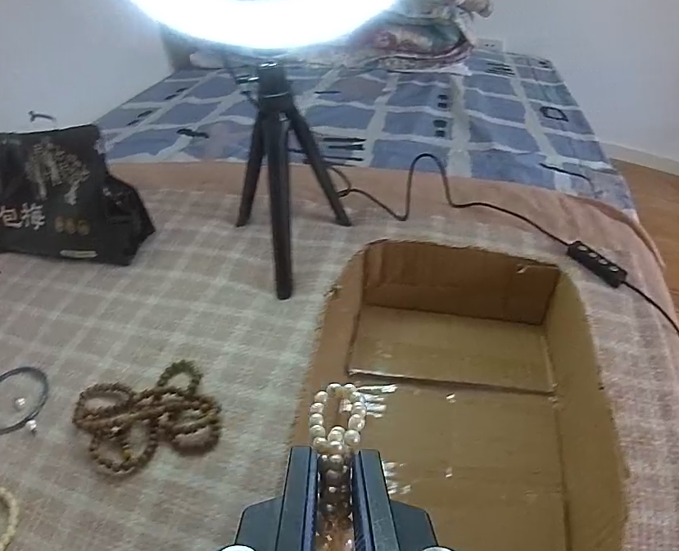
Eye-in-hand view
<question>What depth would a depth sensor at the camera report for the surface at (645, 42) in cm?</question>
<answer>130.8</answer>
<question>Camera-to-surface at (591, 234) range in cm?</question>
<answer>53.2</answer>
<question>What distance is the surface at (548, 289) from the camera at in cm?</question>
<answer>38.0</answer>
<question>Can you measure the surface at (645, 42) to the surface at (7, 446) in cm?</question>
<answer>184.2</answer>
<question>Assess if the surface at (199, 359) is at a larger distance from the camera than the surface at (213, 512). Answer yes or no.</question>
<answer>yes</answer>
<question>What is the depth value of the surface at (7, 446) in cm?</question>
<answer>30.8</answer>
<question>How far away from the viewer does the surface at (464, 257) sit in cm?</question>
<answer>38.8</answer>
